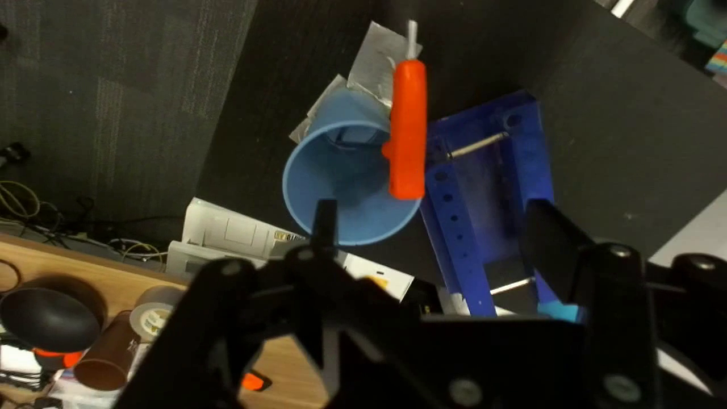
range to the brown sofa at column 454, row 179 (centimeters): not in the image
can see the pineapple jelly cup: no
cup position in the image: column 340, row 182
